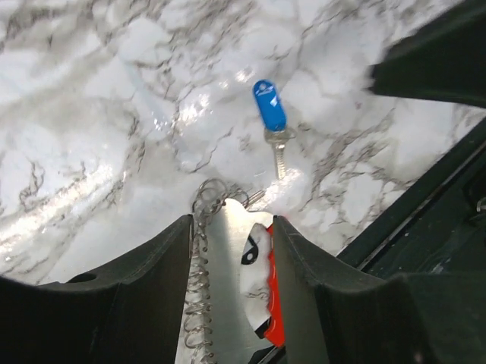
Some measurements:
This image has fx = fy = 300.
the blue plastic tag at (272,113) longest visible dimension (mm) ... 49
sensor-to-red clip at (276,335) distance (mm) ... 266
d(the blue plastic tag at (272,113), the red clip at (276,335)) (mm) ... 200
